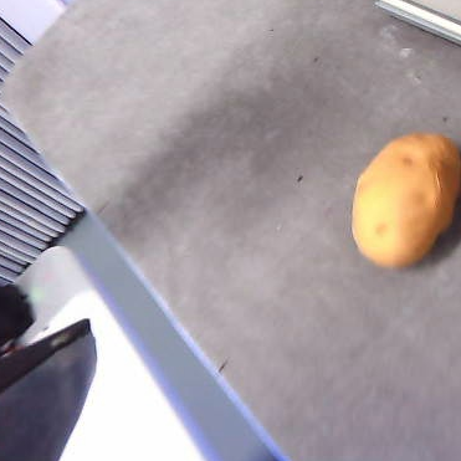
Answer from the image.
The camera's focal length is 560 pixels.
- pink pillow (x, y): Pink pillow not found.
